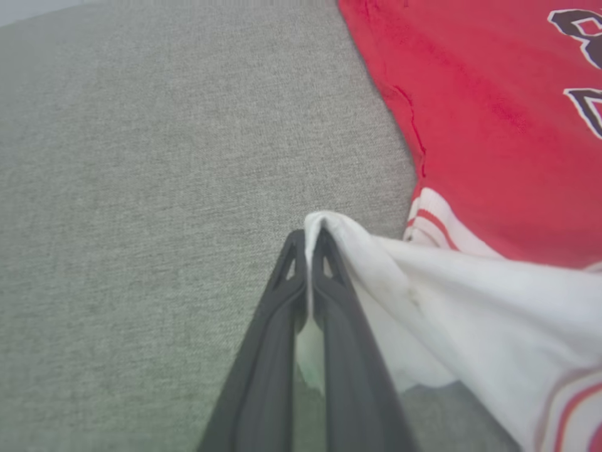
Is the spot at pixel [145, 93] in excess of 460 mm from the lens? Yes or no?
No.
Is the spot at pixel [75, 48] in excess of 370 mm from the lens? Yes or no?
No.
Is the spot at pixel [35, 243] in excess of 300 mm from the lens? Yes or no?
No.
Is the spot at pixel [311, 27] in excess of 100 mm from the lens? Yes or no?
Yes.
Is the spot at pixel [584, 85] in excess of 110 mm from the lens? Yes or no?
Yes.
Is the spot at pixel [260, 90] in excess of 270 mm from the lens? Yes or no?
No.
